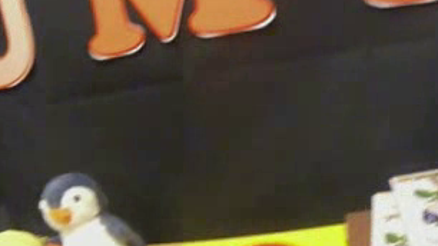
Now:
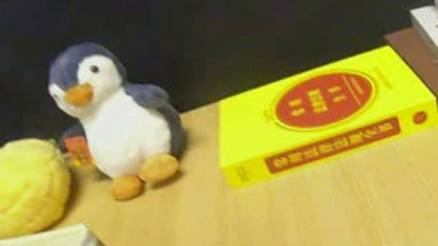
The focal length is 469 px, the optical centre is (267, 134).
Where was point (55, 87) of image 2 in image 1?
[44, 204]
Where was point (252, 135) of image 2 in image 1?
out of view
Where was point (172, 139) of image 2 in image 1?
out of view
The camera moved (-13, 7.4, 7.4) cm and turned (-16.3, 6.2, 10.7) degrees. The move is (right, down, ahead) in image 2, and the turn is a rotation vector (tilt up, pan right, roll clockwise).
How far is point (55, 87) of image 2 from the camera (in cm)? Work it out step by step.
Same point in image 1: (44, 204)
Lens distortion: too large to triangulate
Depth ≈ 55.4 cm
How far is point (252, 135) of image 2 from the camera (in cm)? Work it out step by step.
Same point in image 1: out of view, so can't triangulate
Depth ≈ 56.7 cm
